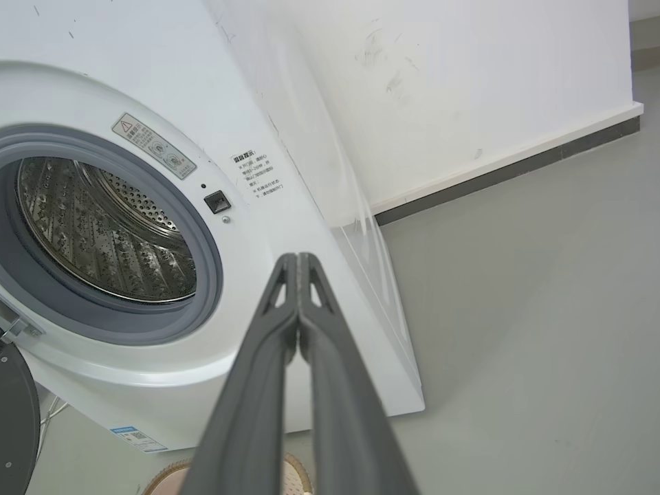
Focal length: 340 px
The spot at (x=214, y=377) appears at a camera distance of 511 mm.
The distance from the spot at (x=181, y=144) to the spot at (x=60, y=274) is 379 mm.
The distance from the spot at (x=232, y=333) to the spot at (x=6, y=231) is 349 mm.
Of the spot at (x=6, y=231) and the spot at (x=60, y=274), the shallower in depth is the spot at (x=6, y=231).
